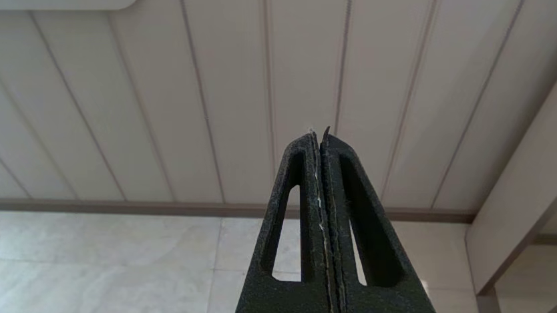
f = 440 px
quick q: pixel (367,82) under 2m from the cam? (yes/no)

Yes.

Along the viewing direction, how far away is pixel (536,52)?

Estimated at 0.652m.

Distance of pixel (390,197) relative to pixel (85,243)?

approx 0.763m

